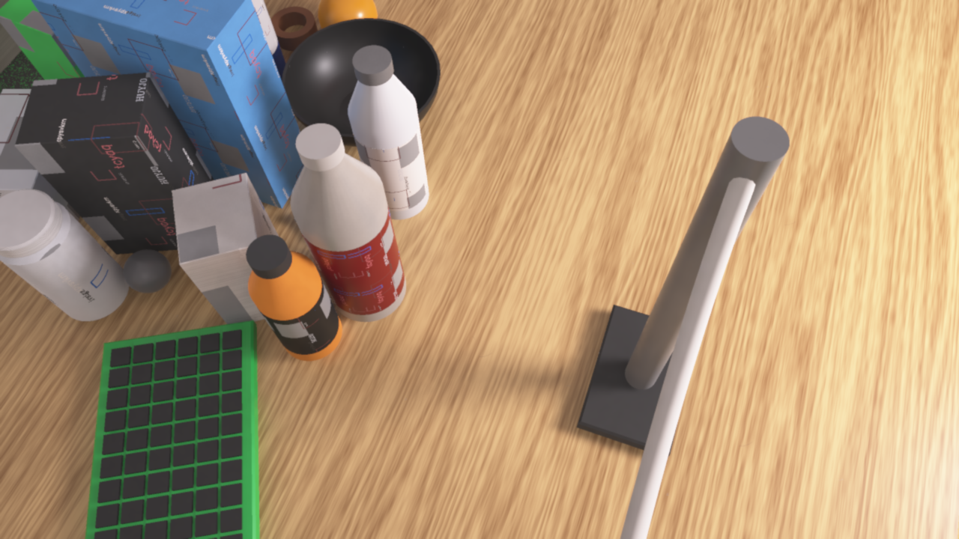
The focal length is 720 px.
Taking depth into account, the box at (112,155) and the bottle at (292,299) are 18.4 centimetres apart.
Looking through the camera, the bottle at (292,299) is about 53.7 centimetres away.
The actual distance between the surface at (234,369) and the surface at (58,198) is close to 24.6 centimetres.
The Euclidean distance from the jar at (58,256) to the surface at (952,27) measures 93.0 centimetres.
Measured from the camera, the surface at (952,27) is 80.4 centimetres away.
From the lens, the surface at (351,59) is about 77.3 centimetres away.
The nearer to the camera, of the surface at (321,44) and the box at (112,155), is the box at (112,155).
